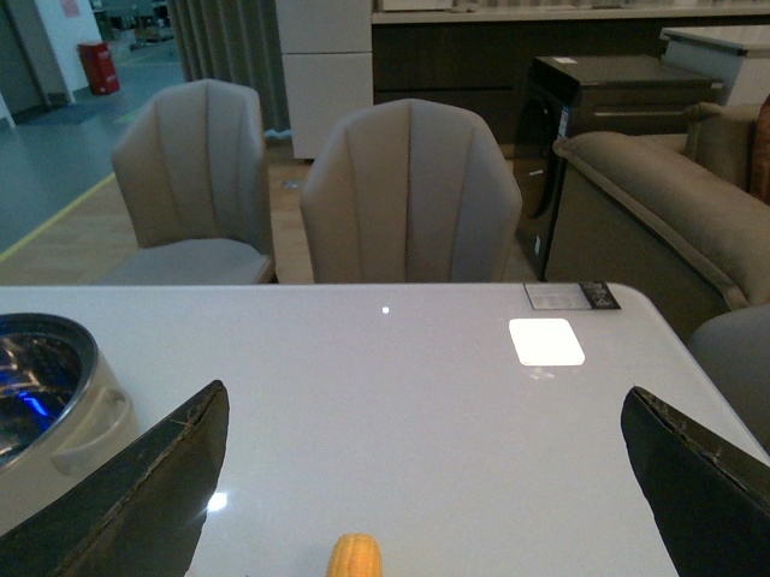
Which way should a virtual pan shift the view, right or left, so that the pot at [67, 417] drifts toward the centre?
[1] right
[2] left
[2] left
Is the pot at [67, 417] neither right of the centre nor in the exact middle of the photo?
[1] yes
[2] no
[1] yes
